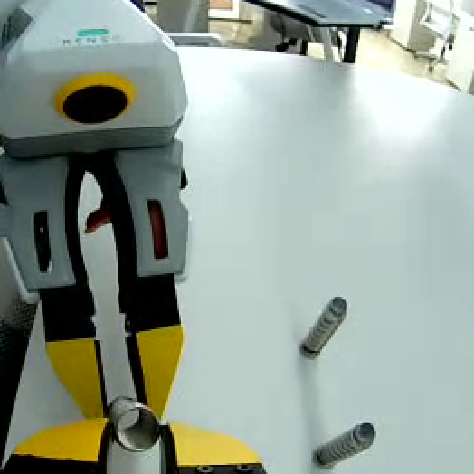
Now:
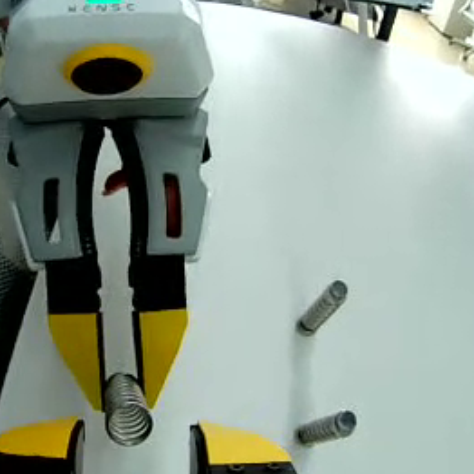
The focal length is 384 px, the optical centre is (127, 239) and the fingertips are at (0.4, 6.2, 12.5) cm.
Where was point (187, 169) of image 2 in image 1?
[167, 194]
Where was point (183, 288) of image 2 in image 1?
[175, 306]
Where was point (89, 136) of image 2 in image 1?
[73, 171]
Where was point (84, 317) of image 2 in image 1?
[81, 343]
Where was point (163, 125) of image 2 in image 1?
[142, 155]
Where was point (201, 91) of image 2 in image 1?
[177, 119]
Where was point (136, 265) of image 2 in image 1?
[126, 292]
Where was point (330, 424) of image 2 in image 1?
[348, 439]
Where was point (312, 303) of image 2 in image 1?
[312, 324]
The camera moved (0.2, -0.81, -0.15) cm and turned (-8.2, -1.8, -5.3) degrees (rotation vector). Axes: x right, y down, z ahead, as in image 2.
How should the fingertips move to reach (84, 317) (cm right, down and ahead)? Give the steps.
In image 1: (81, 343)
Lens distortion: too large to triangulate
Depth by eye ≈ 15.4 cm
Right of the camera = (x − centre x) × depth ÷ focal length = (84 − 127) × 15.4 ÷ 384 = -1.7 cm
Down from the camera = (y − centre y) × depth ÷ focal length = (317 − 239) × 15.4 ÷ 384 = 3.1 cm
From the fingertips = (right, down, depth) − fingertips = (-1.7, 3.1, 15.4) − (0.4, 6.2, 12.5) = (-2.1, -3.1, 2.9) cm
Between the fingers? no
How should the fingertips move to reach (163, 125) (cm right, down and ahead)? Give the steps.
In image 1: (142, 155)
Lens distortion: too large to triangulate
Depth by eye ≈ 15.5 cm
Right of the camera = (x − centre x) × depth ÷ focal length = (163 − 127) × 15.5 ÷ 384 = 1.5 cm
Down from the camera = (y − centre y) × depth ÷ focal length = (125 − 239) × 15.5 ÷ 384 = -4.6 cm
From the fingertips = (right, down, depth) − fingertips = (1.5, -4.6, 15.5) − (0.4, 6.2, 12.5) = (1.1, -10.8, 3.0) cm
Between the fingers? no
